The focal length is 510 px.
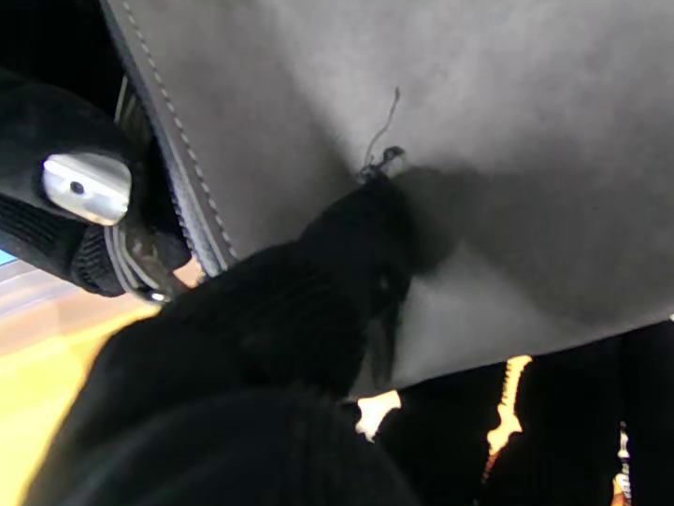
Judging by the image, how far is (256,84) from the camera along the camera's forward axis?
5.05 inches

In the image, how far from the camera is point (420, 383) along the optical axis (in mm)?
120

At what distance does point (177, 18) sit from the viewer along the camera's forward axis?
12.8 centimetres

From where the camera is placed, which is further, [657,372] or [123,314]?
[123,314]

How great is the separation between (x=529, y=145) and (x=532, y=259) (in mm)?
23

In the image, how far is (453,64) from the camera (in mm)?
109

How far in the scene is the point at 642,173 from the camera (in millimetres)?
90

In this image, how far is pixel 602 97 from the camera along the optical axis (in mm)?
92

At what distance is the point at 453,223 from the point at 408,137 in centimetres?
2.2

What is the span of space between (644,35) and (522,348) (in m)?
0.063

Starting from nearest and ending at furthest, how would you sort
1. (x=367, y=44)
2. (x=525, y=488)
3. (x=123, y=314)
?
(x=525, y=488)
(x=367, y=44)
(x=123, y=314)

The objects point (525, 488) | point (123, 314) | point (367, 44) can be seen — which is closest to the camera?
point (525, 488)

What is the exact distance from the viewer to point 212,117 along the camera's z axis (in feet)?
0.410

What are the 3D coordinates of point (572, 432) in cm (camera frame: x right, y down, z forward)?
(5.1, 3.9, 10.6)

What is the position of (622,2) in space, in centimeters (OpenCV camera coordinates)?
(5.1, -4.5, 8.8)

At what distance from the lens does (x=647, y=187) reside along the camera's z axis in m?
0.090

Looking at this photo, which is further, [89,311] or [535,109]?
[89,311]

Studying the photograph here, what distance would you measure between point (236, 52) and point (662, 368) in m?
0.126

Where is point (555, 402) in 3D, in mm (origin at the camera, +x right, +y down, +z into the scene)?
(49, 33, 110)

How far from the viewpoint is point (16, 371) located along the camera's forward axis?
0.550 m

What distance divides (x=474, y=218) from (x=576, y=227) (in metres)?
0.021

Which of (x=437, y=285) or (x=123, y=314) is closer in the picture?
(x=437, y=285)

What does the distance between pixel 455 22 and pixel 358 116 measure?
0.098 feet
